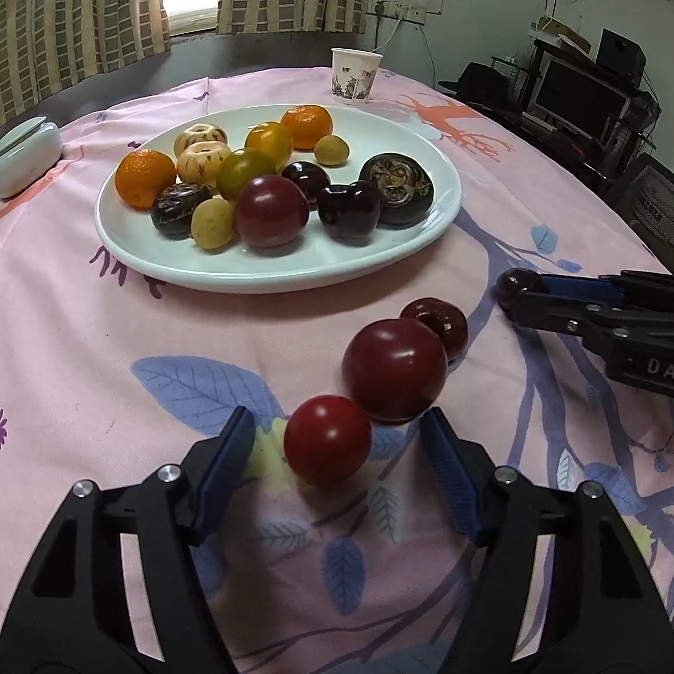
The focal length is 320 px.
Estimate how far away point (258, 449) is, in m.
0.114
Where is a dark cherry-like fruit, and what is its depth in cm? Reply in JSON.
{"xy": [395, 359], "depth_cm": 10.5}
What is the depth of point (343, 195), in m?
0.157
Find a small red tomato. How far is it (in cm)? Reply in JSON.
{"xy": [330, 431], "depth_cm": 9.7}
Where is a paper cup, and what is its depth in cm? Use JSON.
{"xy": [352, 69], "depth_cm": 32.2}
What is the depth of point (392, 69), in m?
0.912
